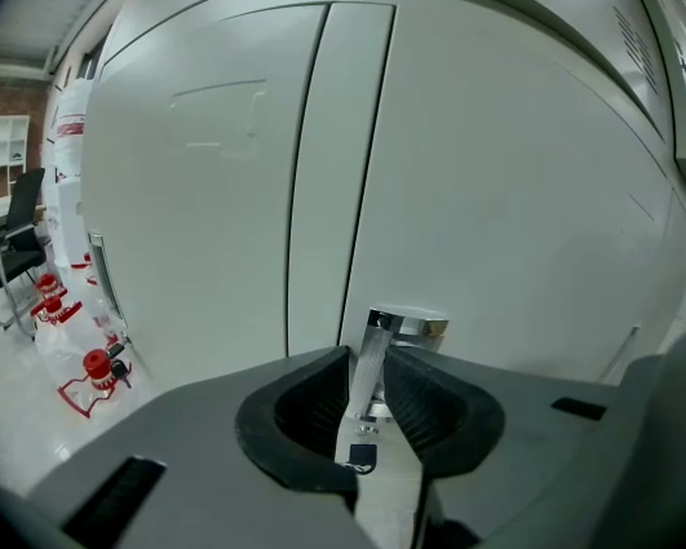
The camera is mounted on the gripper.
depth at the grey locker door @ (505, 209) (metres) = 0.075
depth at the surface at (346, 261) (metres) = 0.100
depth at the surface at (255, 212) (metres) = 0.102
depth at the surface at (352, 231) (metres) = 0.095
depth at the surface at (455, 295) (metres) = 0.096
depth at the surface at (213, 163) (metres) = 0.098
